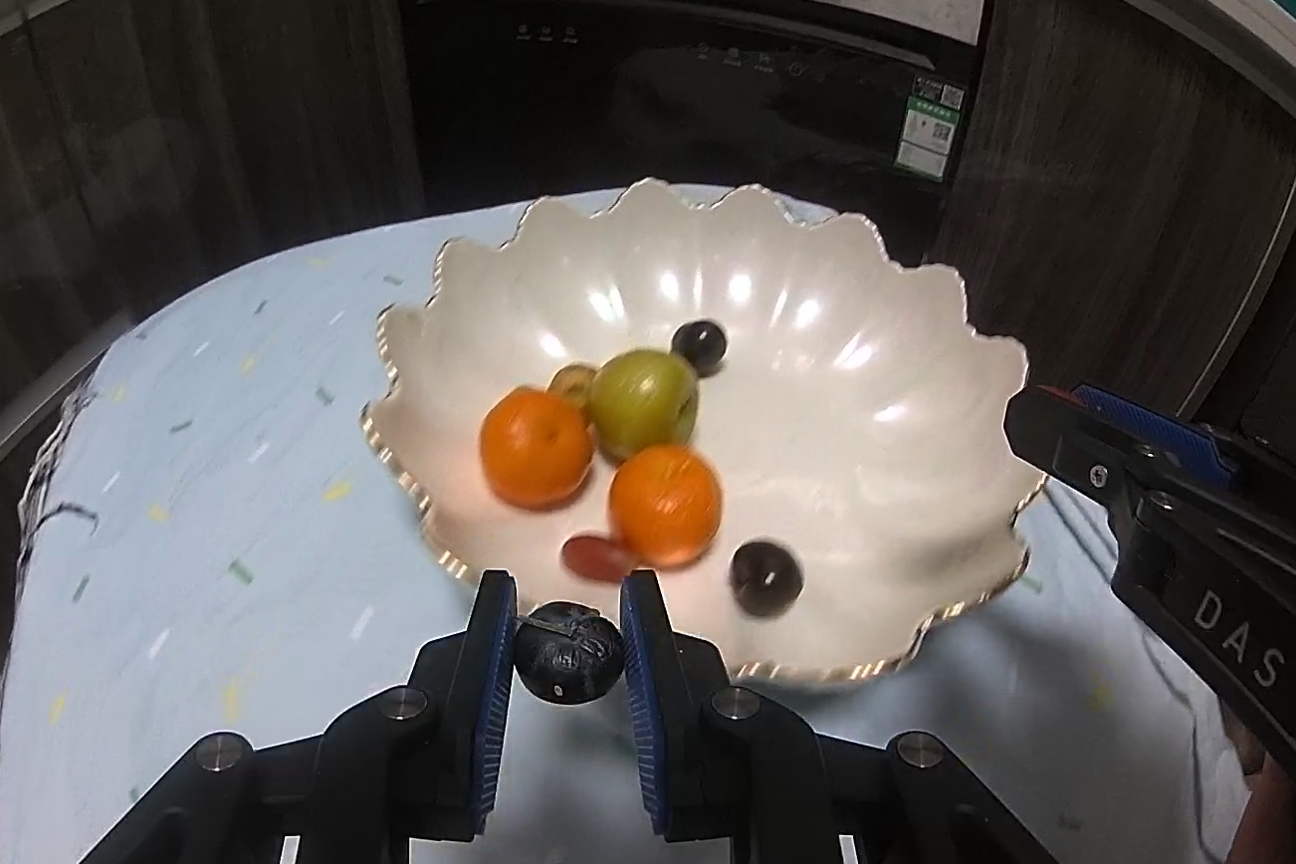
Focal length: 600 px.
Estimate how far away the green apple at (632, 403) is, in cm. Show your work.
Actual span ≈ 4.7 cm
Opposite edges: (589, 416), (698, 385)
Apparent span = √((698 - 589)² + (416 - 385)²) = 113 px
Depth = focal length · actual span / apparent span = 600 · 4.7 / 113 = 25.0 cm
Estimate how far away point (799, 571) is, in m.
0.206
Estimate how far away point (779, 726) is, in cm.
6.9
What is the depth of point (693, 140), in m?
0.505
